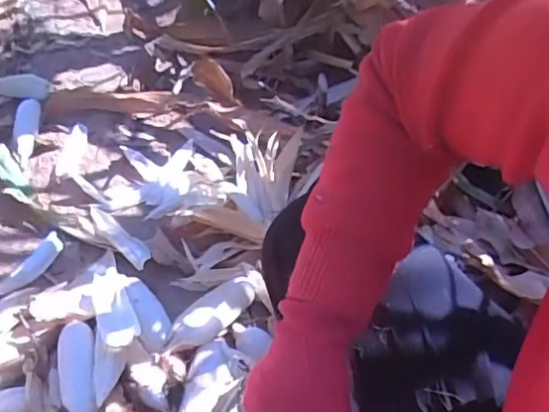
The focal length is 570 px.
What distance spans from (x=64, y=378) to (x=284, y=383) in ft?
1.594

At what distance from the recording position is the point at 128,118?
1.311 m

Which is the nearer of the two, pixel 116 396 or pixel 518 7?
pixel 518 7

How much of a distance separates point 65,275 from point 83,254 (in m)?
0.050

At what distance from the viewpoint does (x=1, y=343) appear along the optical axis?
2.725 ft

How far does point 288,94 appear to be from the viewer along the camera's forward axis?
4.467 feet

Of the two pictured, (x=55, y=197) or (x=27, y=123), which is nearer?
(x=55, y=197)

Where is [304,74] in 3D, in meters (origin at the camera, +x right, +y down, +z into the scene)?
(0.065, -0.293, 1.344)

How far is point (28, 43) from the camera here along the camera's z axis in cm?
164.8

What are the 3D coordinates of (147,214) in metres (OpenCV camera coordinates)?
(-0.246, 0.019, 1.091)

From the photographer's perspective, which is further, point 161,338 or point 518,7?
point 161,338

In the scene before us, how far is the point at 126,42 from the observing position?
1.561 m

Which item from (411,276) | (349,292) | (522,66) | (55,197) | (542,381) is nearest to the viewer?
(522,66)

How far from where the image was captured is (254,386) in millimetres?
399

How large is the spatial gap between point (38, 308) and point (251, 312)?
13.83 inches

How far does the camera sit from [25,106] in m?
1.331

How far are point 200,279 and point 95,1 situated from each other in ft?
3.846

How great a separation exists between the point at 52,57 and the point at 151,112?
0.476 meters

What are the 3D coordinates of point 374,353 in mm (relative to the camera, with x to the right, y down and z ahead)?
(81, 122, 461)

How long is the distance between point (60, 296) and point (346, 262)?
0.677 meters

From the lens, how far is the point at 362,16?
1190 millimetres

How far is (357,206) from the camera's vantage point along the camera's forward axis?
403 millimetres

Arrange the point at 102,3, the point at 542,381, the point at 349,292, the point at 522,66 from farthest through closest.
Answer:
the point at 102,3 → the point at 349,292 → the point at 542,381 → the point at 522,66
